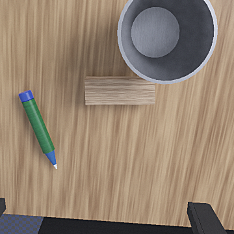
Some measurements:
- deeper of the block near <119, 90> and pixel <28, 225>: pixel <28, 225>
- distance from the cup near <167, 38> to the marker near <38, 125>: 0.177 m
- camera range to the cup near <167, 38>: 0.324 m
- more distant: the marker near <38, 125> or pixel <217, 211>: pixel <217, 211>
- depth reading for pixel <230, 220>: 0.399 m
